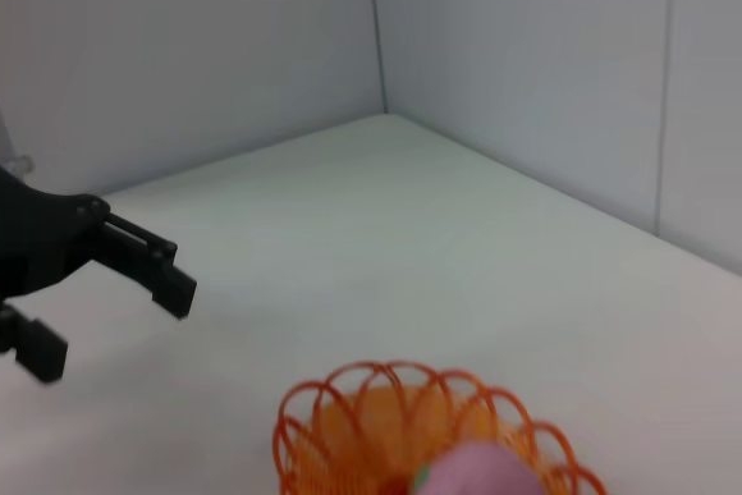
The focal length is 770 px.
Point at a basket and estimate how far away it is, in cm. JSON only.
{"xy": [346, 420], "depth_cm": 39.6}
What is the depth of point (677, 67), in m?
0.514
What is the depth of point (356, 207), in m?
0.673
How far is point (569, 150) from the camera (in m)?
0.634
